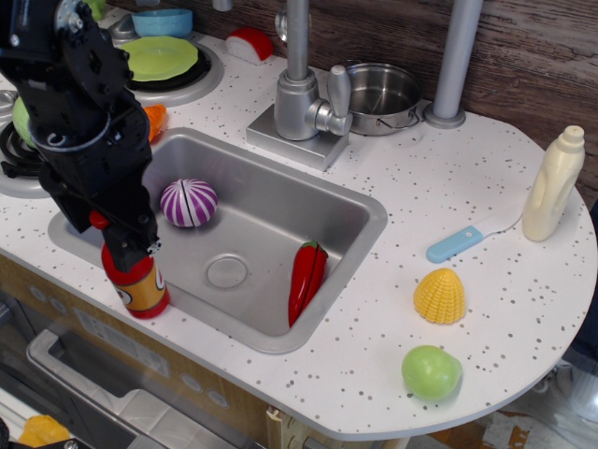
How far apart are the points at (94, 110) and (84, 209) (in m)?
0.122
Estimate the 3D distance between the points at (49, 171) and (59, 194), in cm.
1.7
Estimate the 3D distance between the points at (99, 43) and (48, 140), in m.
0.059
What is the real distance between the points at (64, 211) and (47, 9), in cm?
17.8
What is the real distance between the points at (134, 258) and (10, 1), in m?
0.193
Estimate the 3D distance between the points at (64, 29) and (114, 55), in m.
0.040
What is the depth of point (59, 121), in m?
0.267
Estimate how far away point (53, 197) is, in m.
0.355
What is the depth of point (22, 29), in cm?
20.3
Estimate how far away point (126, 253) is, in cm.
33.2
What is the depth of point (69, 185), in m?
0.317
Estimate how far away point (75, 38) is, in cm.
22.8
